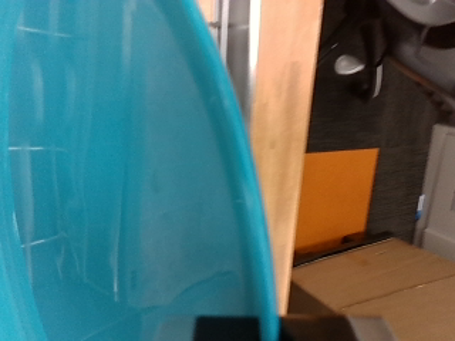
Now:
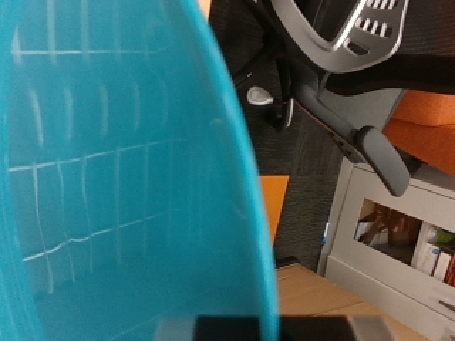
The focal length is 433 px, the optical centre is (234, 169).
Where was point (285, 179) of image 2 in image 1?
[373, 153]
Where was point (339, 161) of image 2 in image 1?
[429, 129]
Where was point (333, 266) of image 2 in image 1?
[430, 240]
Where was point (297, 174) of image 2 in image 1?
[387, 146]
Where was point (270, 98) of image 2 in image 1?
[361, 65]
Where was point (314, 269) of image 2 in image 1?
[410, 243]
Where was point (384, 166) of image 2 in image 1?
out of view
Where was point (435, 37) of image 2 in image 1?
out of view
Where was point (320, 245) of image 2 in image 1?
[414, 219]
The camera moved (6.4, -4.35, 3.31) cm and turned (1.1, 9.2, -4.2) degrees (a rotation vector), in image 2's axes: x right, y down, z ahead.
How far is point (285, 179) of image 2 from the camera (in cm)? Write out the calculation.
Match in image 1: (373, 153)
Lens distortion: small
Without the rotation = (373, 153) rotated by (-1.1, -9.2, 4.2) degrees = (300, 169)
Disparity in x = 300 - 285 = 15 px
Pixels from centre = 300 - 234 = 66 px
Depth = (focal length * move right - pixels from centre * move ahead) / disparity = (433 * 6.4 - 66 * 3.31) / 15 = (2771.2 - 218.46) / 15 = 2552.74 / 15 = 170.2 cm
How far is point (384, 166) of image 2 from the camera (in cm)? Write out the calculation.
Match in image 1: out of view, so can't triangulate
Depth by eye ~ 96.1 cm
